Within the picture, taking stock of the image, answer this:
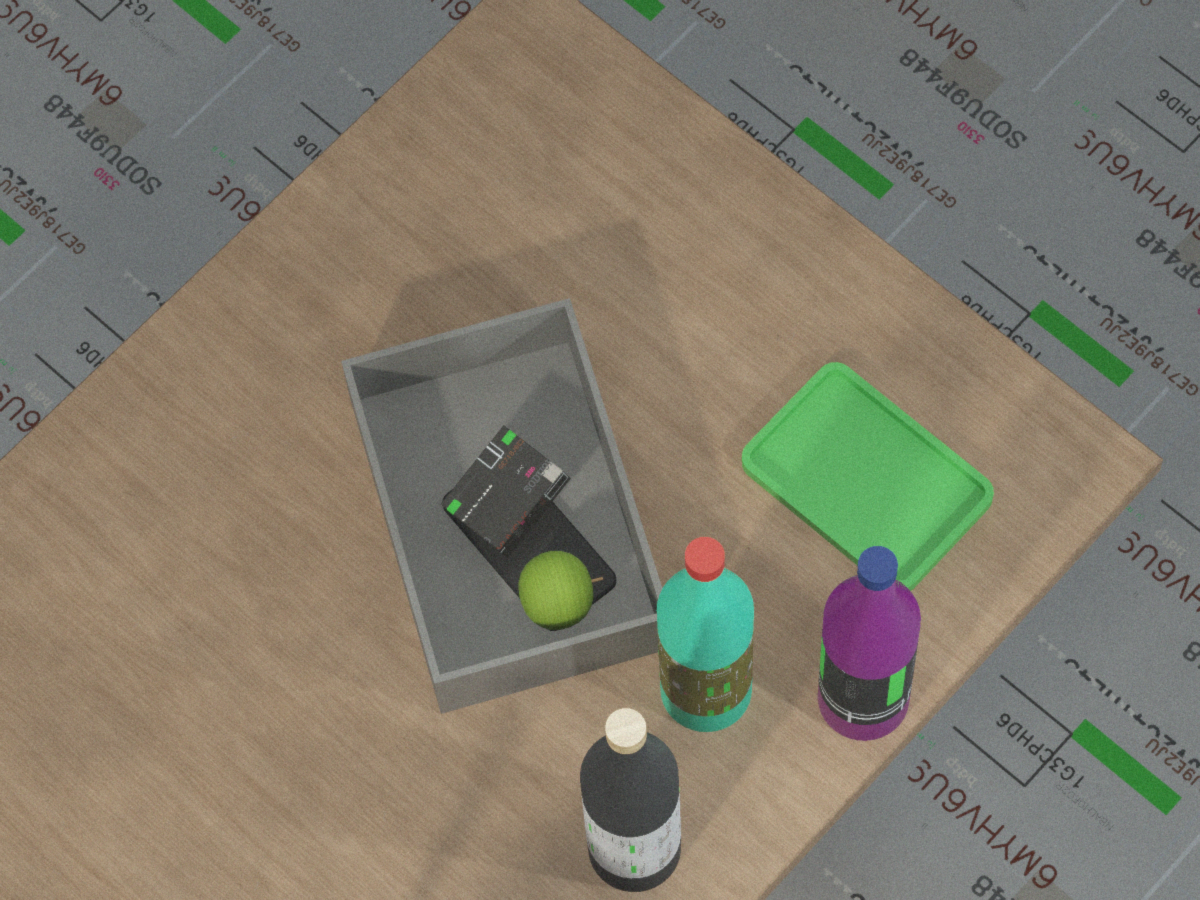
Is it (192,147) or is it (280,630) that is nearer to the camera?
(280,630)

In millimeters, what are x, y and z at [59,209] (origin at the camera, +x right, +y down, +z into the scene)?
(-626, -278, 4223)

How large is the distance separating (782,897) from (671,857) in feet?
3.204

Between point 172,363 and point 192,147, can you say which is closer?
point 172,363

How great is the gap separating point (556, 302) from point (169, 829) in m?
0.546

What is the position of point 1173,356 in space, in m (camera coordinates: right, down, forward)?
(0.646, -0.105, 4.107)

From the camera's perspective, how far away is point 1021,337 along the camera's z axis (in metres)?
4.122

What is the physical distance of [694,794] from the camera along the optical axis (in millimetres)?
2985

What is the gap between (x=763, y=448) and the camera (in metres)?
3.101

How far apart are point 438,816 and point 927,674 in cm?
42.1

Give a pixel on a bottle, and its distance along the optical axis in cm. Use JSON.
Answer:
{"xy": [868, 649], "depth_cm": 281.7}

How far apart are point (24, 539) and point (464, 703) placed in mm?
407

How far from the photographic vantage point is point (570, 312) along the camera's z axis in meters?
3.078

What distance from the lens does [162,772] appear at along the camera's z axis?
3.007m

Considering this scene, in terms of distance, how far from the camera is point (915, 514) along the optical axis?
3.073 metres

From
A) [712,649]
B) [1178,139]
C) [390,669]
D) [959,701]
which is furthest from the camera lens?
[1178,139]

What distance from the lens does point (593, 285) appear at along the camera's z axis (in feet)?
10.401

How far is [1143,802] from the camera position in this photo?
153.63 inches
